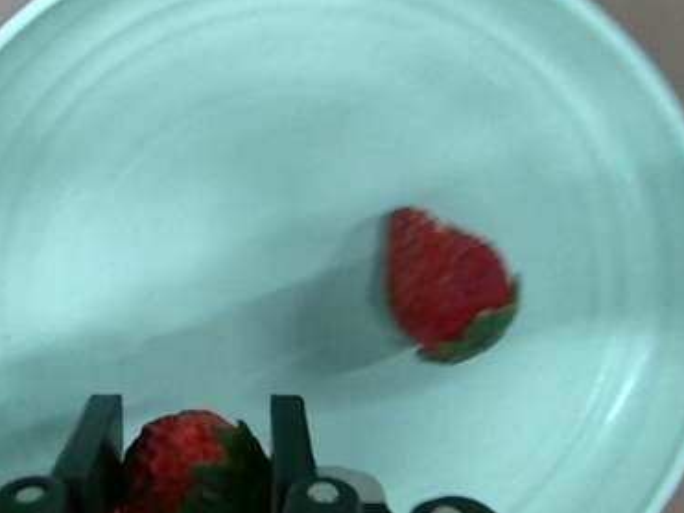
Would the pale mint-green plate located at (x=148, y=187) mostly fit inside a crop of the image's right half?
no
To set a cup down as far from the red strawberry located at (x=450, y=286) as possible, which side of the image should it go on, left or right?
left
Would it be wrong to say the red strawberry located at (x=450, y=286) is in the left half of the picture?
yes
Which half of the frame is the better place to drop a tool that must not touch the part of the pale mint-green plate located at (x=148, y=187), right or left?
right
